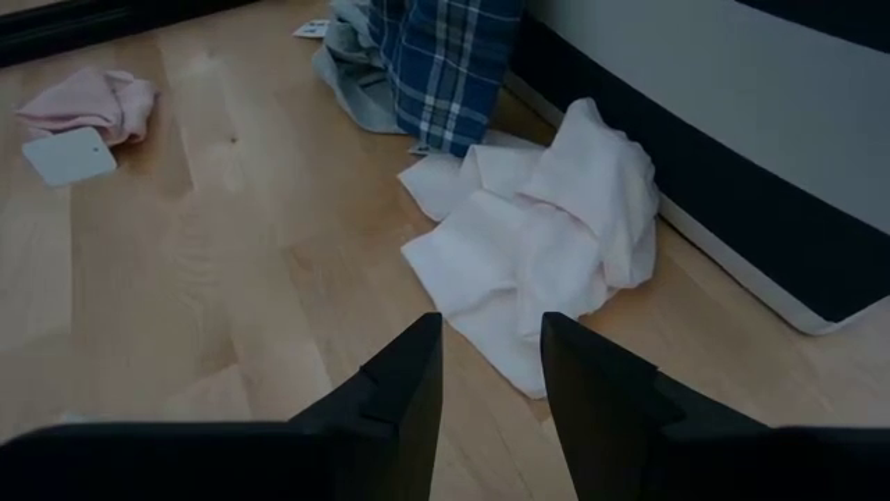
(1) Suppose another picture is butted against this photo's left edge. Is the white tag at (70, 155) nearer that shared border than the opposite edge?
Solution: yes
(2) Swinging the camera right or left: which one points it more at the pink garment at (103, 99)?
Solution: left
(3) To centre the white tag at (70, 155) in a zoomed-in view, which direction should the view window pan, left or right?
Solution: left
